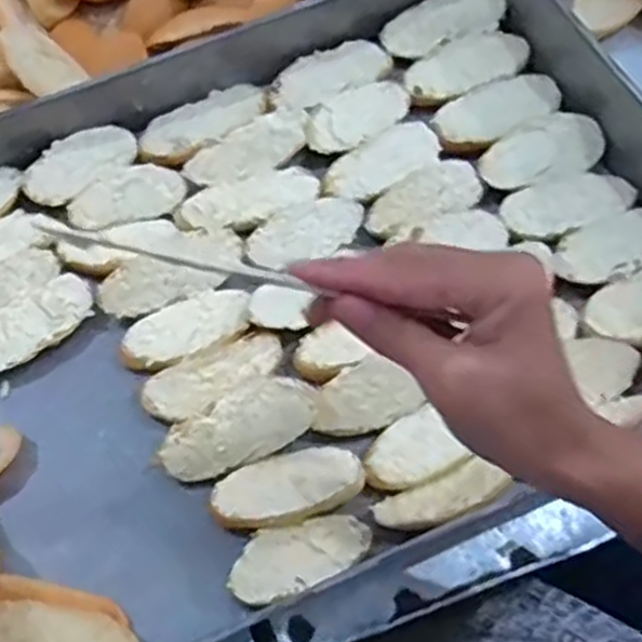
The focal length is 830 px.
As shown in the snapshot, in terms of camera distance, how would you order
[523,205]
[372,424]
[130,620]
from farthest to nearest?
[523,205] > [372,424] > [130,620]

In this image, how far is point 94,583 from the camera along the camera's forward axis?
1.524ft

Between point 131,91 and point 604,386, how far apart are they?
363mm

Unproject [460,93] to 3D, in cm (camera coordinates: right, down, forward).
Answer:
(9.5, -16.1, 63.3)

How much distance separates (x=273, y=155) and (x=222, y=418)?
199 millimetres

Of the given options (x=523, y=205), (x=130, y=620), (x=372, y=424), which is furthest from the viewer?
(x=523, y=205)

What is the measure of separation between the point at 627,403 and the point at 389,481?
148mm

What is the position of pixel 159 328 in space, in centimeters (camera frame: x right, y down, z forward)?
(-10.4, 0.5, 52.1)

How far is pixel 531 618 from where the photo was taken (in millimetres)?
525

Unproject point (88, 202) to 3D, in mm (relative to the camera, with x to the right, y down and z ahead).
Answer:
(-160, -80, 557)

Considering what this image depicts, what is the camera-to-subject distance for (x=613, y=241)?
59.1 cm

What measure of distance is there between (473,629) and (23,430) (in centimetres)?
31.2

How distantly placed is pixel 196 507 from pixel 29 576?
105mm

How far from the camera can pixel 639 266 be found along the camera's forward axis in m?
0.58

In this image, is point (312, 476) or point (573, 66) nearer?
point (312, 476)

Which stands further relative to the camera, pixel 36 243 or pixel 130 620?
pixel 36 243

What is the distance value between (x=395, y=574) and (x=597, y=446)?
0.622 feet

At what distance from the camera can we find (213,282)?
0.54 meters

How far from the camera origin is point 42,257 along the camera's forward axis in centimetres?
53.5

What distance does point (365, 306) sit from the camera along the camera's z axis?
34.2 centimetres

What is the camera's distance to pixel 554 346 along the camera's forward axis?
34.1 centimetres

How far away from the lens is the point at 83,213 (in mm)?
556
